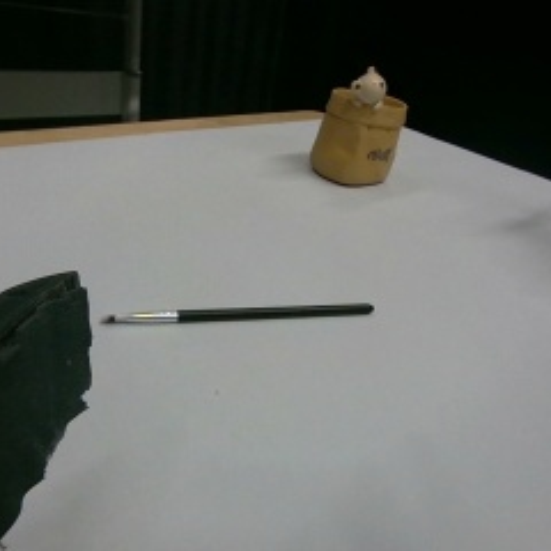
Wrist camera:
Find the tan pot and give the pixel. (x=354, y=143)
